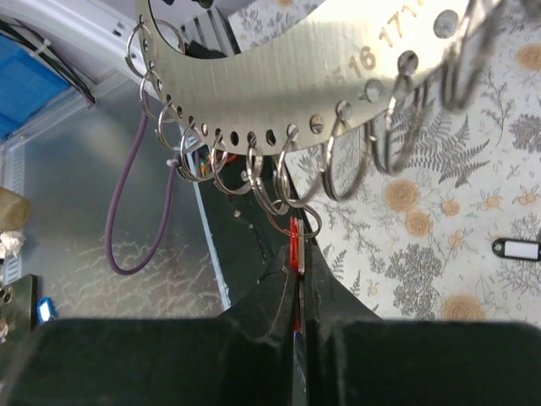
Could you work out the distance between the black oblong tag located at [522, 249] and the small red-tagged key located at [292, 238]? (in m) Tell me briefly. I'd say 0.330 m.
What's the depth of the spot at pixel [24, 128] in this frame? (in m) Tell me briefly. That's 0.806 m.
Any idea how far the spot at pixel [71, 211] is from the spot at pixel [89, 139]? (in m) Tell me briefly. Around 0.143 m, point to point.
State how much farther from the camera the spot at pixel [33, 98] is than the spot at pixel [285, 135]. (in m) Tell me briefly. Close to 0.697 m.
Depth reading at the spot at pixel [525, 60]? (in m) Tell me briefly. I'd say 0.420 m.
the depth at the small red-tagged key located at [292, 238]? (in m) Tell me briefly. Around 0.129 m.
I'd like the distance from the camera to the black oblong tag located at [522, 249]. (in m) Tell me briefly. About 0.345 m from the camera.
